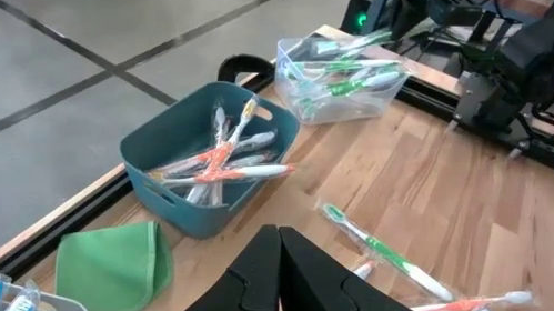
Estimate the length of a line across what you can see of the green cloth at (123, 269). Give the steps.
Real size ≈ 11.1 cm
Opposite edges: (56, 281), (171, 262)
Apparent size = √((171 - 56)² + (281 - 262)²) = 117 px
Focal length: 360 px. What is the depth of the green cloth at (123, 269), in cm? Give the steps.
Distance = focal length · real size / apparent size = 360 · 11.1 / 117 = 34.2 cm
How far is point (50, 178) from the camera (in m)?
1.51
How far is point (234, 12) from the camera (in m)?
2.85
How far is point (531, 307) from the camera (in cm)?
41.0
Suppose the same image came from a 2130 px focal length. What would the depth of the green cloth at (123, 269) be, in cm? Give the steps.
Distance = focal length · real size / apparent size = 2130 · 11.1 / 117 = 202.1 cm
